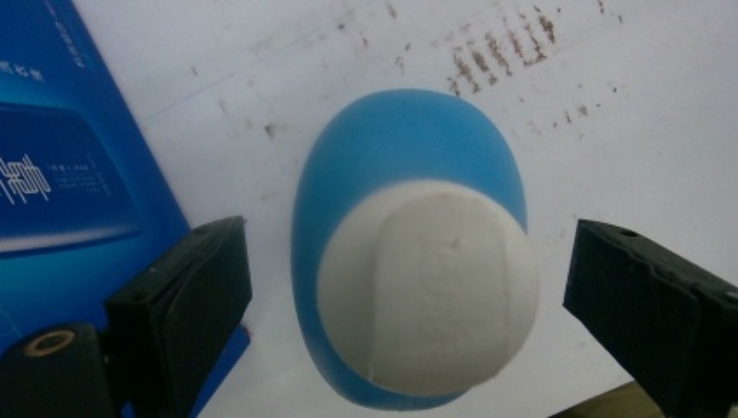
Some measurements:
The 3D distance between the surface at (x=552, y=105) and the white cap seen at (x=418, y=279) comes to twenty-three centimetres.
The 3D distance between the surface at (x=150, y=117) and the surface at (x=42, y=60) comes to six centimetres.
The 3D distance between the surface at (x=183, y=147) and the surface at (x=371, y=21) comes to fourteen centimetres.
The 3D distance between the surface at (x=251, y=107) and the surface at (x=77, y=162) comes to ten centimetres.
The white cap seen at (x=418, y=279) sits four centimetres from the camera.
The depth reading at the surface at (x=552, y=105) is twenty-three centimetres.
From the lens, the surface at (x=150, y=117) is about twenty-three centimetres away.
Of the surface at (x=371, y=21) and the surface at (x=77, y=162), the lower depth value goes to the surface at (x=77, y=162).
